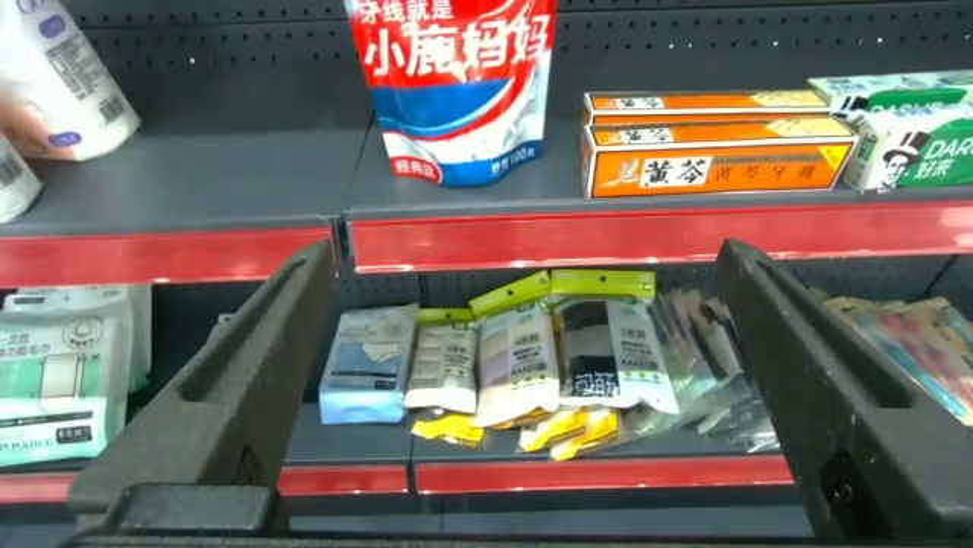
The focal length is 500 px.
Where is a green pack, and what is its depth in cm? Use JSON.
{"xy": [914, 152], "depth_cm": 35.5}
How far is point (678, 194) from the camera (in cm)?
37.7
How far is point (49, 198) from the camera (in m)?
0.40
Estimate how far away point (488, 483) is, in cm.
69.7
